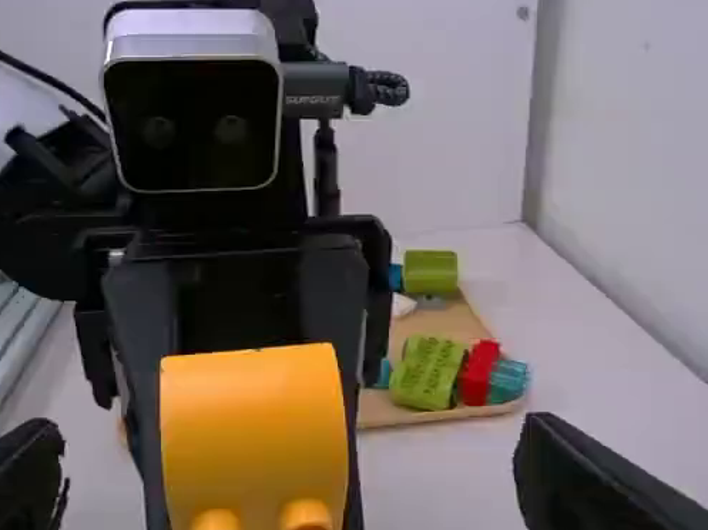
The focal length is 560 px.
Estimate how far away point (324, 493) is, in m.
0.10
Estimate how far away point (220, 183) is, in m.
0.14
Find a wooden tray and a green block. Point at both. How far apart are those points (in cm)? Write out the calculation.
Wooden tray: at (455, 321), depth ≈ 63.6 cm
Green block: at (430, 269), depth ≈ 66.5 cm
Gap across the image ≈ 6.1 cm
Depth gap = 66.5 - 63.6 = 2.9 cm
Distance = √(gap across the image² + depth gap²) = √(6.1² + 2.9²) = 6.8 cm
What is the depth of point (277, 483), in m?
0.09
